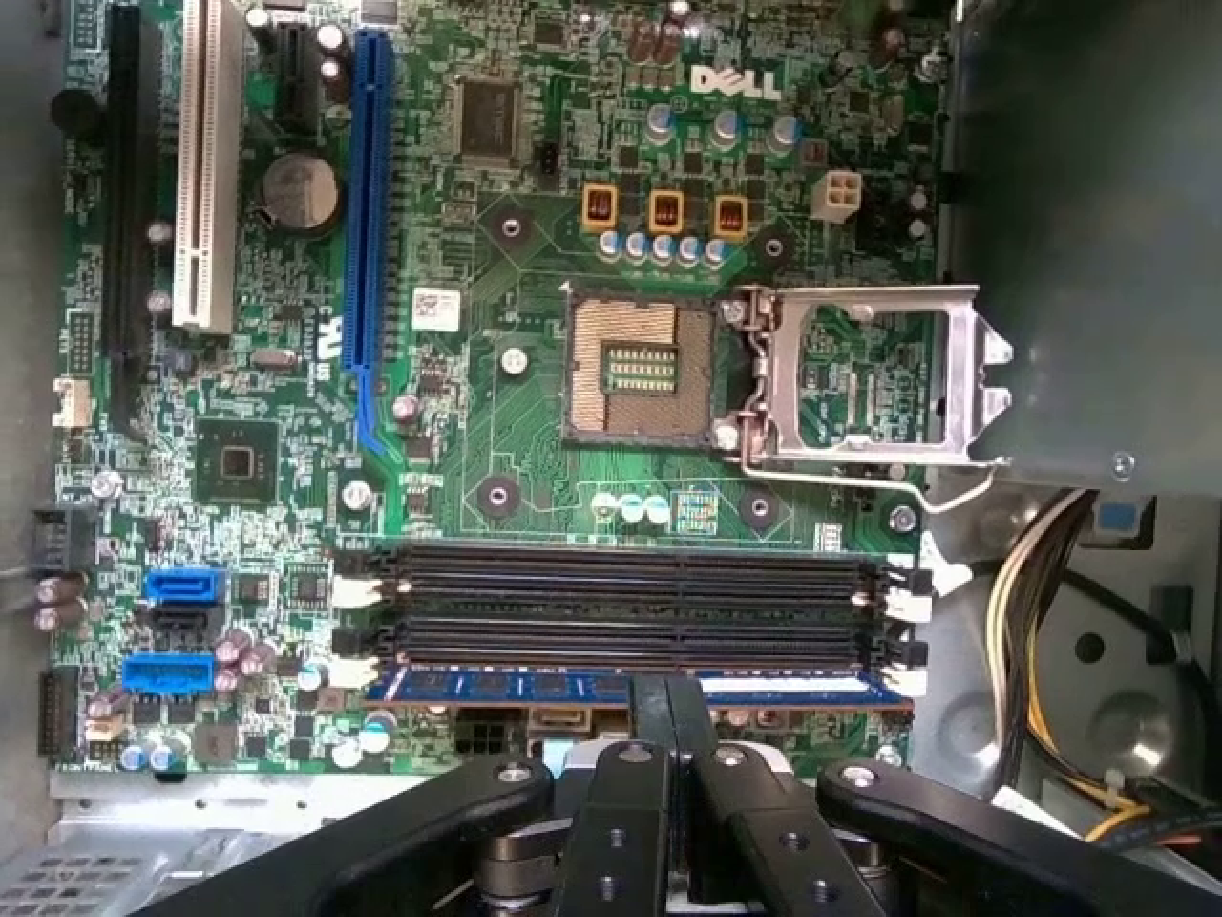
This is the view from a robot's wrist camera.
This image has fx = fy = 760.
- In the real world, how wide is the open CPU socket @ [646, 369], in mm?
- 40 millimetres.
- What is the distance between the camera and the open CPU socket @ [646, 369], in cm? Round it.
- 21 centimetres.
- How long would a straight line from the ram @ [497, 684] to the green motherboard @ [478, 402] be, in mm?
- 76 millimetres.
